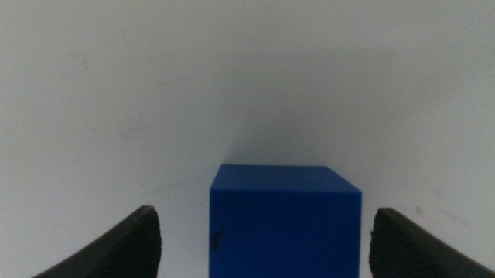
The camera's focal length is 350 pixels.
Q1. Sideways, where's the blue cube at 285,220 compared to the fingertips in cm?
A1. The sideways correction needed to align the end effector with the blue cube at 285,220 is 0.6 centimeters to the right.

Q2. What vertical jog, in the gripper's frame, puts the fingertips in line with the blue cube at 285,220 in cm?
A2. Aligning the fingers with the blue cube at 285,220, as seen in the wrist camera, takes a vertical move of 0.6 centimeters up.

